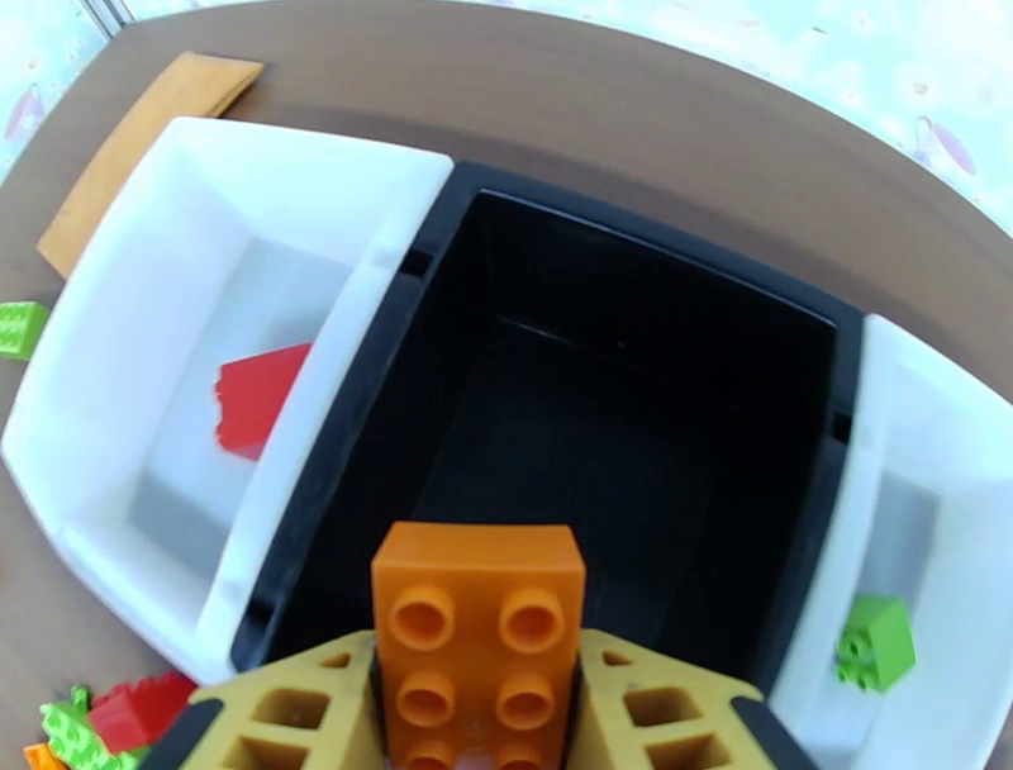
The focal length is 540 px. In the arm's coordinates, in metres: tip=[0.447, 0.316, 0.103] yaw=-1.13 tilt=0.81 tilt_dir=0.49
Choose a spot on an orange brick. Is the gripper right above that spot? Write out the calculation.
Orange brick: pixel (479, 608)
Going straight down, the gripper lands at: (500, 655)
Offset right in the image ~ -0.002 m
Offset up in the image ~ 0.011 m
Image right, in the arm's axes = (cos(yaw), sin(yaw)) = (cos(-1.13), sin(-1.13)) = (0.427, -0.904)
Image up, in the arm's axes = (-sin(yaw), cos(yaw)) = (0.904, 0.427)
Move = offset right * image right + offset up * image up = -0.002 * (0.427, -0.904) + 0.011 * (0.904, 0.427) = (0.009, 0.007) m
New position = tip + move = (0.447, 0.316) + (0.009, 0.007) = (0.456, 0.323) m
Length of the move = sqrt(0.009**2 + 0.007**2) = 0.011 m
Lined up (within 0.02 m)? 0.011 < 0.02, so yes
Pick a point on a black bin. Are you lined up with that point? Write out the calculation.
Black bin: pixel (608, 417)
Going straight down, the gripper lands at: (500, 655)
Offset right in the image ~ 0.036 m
Offset up in the image ~ 0.068 m
Image right, in the arm's axes = (cos(yaw), sin(yaw)) = (cos(-1.13), sin(-1.13)) = (0.427, -0.904)
Image up, in the arm's axes = (-sin(yaw), cos(yaw)) = (0.904, 0.427)
Move = offset right * image right + offset up * image up = 0.036 * (0.427, -0.904) + 0.068 * (0.904, 0.427) = (0.077, -0.004) m
New position = tip + move = (0.447, 0.316) + (0.077, -0.004) = (0.524, 0.312) m
Length of the move = sqrt(0.077**2 + (-0.004)**2) = 0.077 m
Lined up (within 0.02 m)? 0.077 >= 0.02, so no
